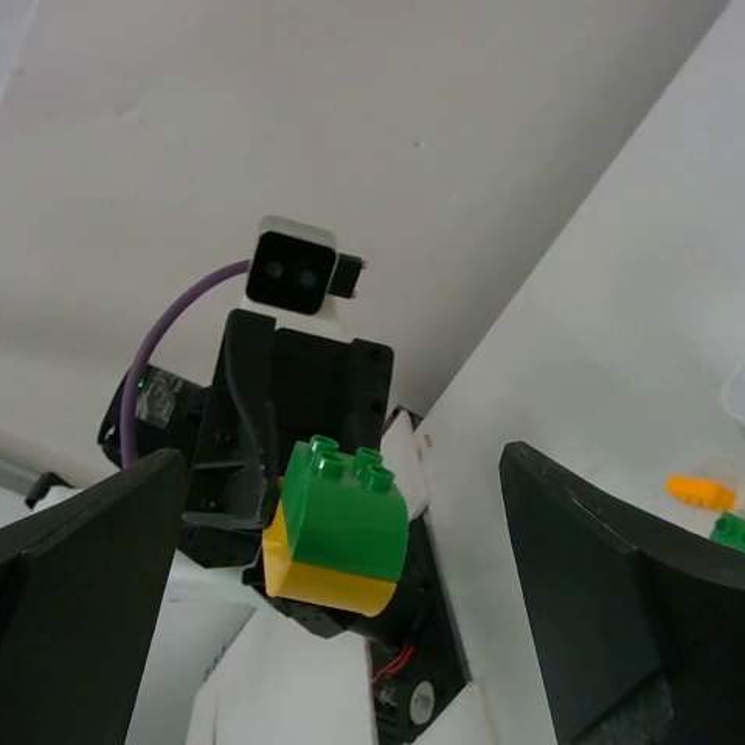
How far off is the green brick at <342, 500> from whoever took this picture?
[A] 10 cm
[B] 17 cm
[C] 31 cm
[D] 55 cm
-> B
